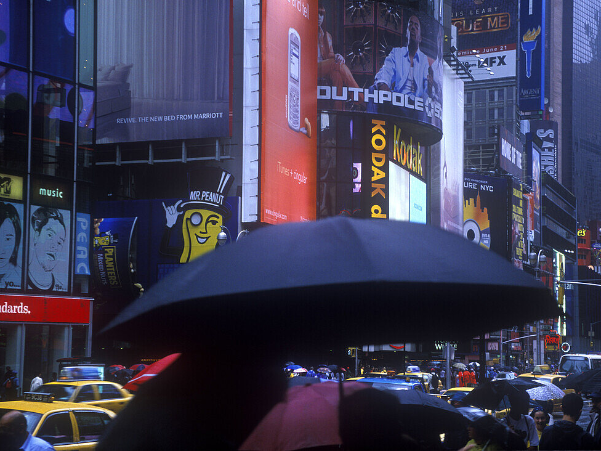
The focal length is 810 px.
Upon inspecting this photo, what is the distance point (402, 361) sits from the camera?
67.2 metres

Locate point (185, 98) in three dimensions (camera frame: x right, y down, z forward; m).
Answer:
(-6.98, -7.69, 49.02)

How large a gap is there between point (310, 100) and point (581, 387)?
4257 centimetres

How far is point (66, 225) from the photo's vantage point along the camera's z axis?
36.1m

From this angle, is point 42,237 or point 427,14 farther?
point 427,14

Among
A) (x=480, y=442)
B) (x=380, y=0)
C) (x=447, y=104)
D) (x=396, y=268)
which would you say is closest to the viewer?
(x=396, y=268)

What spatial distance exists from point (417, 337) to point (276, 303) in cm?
81

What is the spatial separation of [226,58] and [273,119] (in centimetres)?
452

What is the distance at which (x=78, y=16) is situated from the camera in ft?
122

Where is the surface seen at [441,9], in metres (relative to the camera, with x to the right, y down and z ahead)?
(13.06, -19.95, 74.55)

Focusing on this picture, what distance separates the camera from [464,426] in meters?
8.66

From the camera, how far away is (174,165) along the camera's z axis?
50.5m

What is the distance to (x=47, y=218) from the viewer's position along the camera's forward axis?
115 feet

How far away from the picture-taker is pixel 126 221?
4974 cm

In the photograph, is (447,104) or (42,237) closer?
(42,237)

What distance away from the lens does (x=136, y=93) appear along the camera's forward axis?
167ft

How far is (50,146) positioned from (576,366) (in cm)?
2548

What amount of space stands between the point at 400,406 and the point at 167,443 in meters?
0.96

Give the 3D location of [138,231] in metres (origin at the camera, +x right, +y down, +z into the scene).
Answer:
(-9.95, 0.40, 49.98)

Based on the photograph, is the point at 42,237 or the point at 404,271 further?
the point at 42,237

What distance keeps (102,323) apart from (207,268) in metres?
48.4

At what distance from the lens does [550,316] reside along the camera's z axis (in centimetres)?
323

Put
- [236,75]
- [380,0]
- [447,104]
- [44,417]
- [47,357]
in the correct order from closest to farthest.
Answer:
[44,417] → [47,357] → [236,75] → [380,0] → [447,104]
